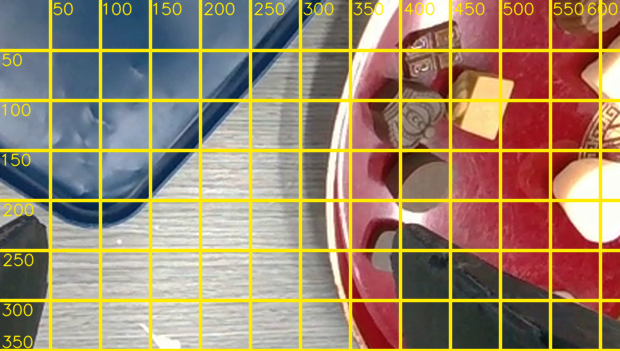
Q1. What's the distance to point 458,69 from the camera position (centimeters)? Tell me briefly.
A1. Somewhere near 26.3 centimeters.

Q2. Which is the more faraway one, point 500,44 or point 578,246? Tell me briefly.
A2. Probably point 578,246.

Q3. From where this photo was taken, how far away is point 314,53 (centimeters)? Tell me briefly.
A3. Roughly 25.1 centimeters from the viewpoint.

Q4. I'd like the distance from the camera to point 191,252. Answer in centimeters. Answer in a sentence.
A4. Point 191,252 sits about 26.7 centimeters away.

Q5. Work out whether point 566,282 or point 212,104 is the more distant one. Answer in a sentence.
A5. Point 566,282 lies farther out.

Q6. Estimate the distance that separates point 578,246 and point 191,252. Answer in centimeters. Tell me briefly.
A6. roughly 17.2 centimeters

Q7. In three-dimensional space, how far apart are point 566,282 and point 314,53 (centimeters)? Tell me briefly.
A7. Estimated: 16.0 centimeters.

